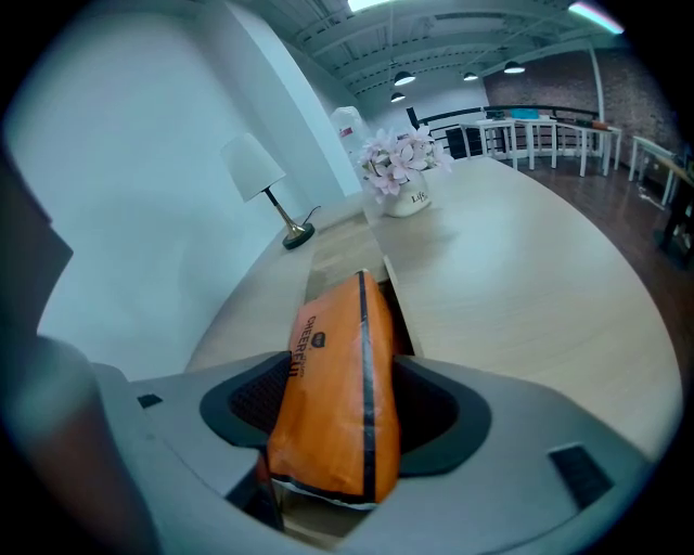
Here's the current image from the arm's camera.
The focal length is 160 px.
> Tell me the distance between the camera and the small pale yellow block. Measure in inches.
Can't see any small pale yellow block.
> Is the separation between pixel <202, 288> and the camera under 7.8 inches? Answer yes or no.
No.
> Depth comparison between pixel <482, 218> and the tissue pack: which is farther?
Pixel <482, 218>.
> What's the straight distance from pixel <437, 166> over to pixel <310, 351> in inches?
14 inches.
> Of the container located at <344, 250> and pixel <252, 411>, which is a longer way from the camera?
The container located at <344, 250>.
